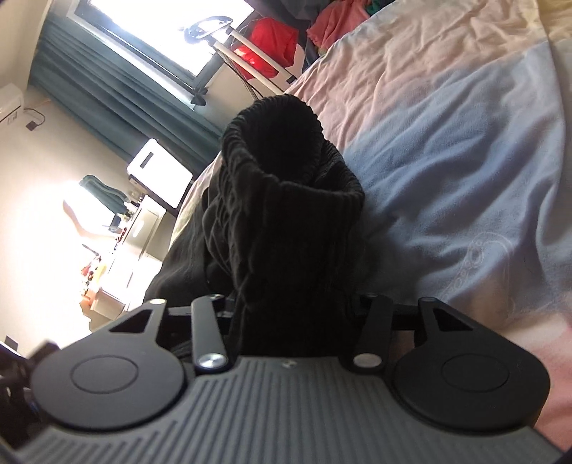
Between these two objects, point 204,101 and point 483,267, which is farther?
point 204,101

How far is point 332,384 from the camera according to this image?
0.049 metres

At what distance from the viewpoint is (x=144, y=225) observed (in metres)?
1.367

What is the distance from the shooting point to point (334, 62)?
1.455 ft

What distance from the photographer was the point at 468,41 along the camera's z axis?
8.21 inches

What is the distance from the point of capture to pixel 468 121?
0.549 ft

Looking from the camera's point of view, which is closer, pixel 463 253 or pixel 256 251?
pixel 256 251

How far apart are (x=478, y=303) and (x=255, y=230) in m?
0.119

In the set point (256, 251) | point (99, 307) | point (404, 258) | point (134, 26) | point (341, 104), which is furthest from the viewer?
point (134, 26)

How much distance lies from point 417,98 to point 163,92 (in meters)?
1.796

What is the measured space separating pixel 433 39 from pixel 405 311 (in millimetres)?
368

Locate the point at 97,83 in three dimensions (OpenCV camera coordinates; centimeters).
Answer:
(-145.3, -104.3, 139.3)

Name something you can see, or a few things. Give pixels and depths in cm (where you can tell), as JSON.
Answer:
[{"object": "white stand", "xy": [239, 60], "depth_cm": 97.9}, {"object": "gathered waistband", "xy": [286, 178]}, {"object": "white chair", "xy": [161, 171], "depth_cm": 134.9}, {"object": "bed sheet", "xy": [465, 161], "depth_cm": 15.8}]

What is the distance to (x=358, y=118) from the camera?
1.012 ft

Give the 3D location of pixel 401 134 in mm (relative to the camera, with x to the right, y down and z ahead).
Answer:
(103, -83, 226)

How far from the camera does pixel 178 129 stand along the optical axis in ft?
5.569

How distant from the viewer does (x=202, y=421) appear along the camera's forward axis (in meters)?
0.037

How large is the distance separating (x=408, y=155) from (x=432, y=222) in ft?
0.240
